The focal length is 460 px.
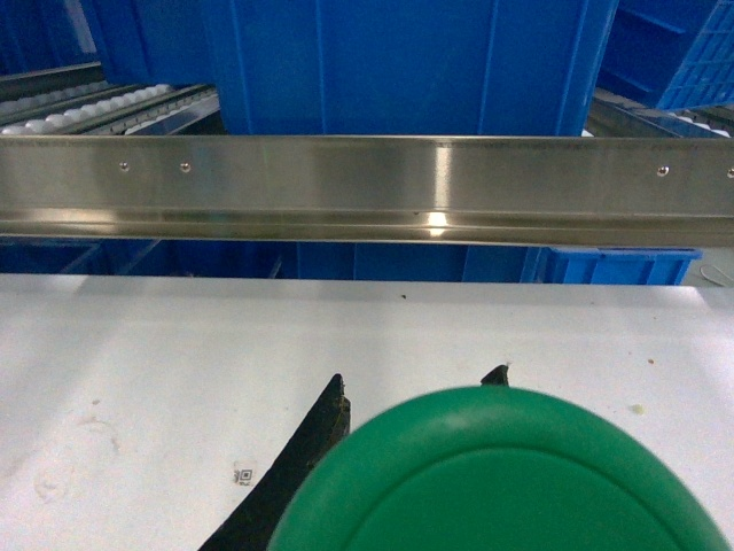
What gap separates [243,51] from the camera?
36.6 centimetres

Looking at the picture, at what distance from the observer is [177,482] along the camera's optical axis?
1.112 ft

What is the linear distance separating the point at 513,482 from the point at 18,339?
0.537 m

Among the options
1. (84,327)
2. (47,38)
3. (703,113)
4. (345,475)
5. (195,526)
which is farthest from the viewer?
(47,38)

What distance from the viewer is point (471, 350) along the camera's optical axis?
43.1cm

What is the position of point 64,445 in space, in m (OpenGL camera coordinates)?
(-0.242, -0.125, -0.363)

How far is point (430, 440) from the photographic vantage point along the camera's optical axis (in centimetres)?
6.8

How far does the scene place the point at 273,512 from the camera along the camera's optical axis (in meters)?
0.078

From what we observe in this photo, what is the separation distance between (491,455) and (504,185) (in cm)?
35.4

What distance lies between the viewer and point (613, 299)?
486mm

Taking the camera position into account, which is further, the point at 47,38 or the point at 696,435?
the point at 47,38

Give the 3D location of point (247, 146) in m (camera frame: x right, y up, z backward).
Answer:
(-0.104, 0.115, -0.381)

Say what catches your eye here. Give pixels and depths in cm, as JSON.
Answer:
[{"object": "green button", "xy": [499, 478], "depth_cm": 6.5}]

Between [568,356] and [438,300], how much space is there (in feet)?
0.442

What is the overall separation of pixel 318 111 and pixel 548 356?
29.9cm

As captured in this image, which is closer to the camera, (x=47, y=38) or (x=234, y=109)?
(x=234, y=109)

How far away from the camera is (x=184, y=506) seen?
32.5 centimetres

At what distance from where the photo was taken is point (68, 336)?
1.491 ft
